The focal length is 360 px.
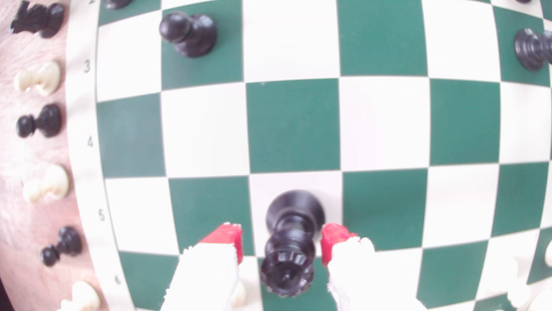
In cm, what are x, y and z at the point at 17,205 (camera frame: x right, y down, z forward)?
(-18.3, 2.8, 16.3)

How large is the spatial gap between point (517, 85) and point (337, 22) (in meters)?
0.089

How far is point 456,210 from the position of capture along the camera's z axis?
0.465 ft

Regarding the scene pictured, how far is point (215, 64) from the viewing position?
0.449 feet

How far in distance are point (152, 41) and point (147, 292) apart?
0.126 m

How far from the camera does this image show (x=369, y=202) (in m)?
0.144

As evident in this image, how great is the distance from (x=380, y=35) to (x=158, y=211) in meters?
0.123

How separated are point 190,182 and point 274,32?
0.072m

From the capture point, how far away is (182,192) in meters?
0.149

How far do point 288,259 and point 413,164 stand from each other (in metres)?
0.068

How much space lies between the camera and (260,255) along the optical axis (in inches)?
5.97

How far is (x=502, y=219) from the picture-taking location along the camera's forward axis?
0.141 metres

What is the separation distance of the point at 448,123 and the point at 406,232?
51 mm

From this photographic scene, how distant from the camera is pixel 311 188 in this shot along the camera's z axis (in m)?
0.145

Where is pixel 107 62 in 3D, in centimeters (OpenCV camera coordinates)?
(-8.5, -4.7, 13.9)

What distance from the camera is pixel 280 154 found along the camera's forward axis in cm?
14.3

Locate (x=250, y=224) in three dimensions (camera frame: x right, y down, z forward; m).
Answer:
(-0.017, 0.026, 0.149)

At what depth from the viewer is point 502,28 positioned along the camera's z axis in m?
0.123
